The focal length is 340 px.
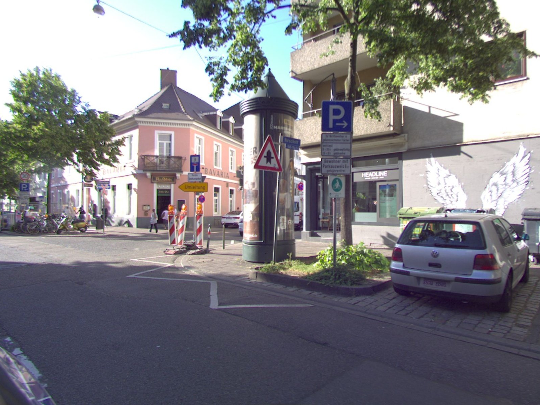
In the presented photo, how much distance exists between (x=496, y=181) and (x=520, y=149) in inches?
41.7

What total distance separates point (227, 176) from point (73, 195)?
17015 mm

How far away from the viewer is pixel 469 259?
452cm

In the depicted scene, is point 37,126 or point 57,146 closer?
point 57,146

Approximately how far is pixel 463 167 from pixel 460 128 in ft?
4.02

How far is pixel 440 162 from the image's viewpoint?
10.9 meters

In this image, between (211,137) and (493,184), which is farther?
(211,137)

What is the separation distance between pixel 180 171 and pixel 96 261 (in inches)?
671

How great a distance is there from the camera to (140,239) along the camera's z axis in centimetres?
1888

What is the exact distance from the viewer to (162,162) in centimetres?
2604

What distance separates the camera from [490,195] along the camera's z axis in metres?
9.92

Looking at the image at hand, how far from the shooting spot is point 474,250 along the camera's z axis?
4541mm

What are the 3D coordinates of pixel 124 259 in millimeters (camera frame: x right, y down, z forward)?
(-4414, 1688, 10470)

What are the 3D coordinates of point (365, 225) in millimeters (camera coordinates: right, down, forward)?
(3681, 874, 12839)

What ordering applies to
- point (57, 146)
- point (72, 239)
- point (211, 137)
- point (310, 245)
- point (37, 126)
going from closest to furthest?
point (310, 245) → point (72, 239) → point (57, 146) → point (37, 126) → point (211, 137)

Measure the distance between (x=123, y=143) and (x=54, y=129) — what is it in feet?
14.1

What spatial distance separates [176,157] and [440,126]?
67.9ft

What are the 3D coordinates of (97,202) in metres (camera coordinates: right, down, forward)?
(-15.99, -0.01, 31.92)

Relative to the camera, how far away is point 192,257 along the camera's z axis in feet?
35.5

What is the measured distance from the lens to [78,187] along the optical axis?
3550 centimetres

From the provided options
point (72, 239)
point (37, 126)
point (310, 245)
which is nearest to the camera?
point (310, 245)

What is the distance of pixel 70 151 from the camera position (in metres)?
24.3
